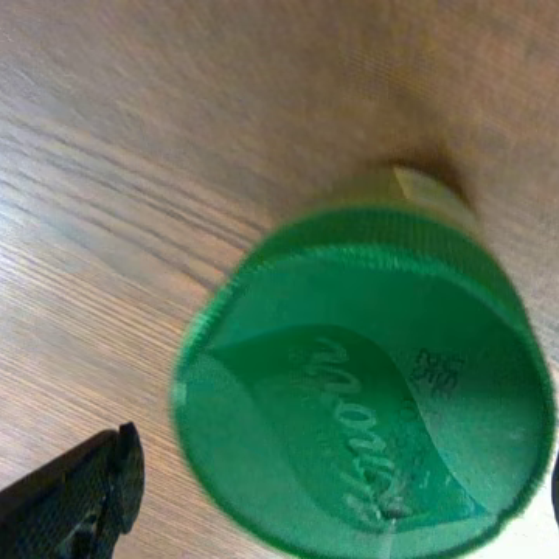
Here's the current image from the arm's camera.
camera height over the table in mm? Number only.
156
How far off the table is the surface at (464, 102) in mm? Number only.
0
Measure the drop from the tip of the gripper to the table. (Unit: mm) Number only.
80
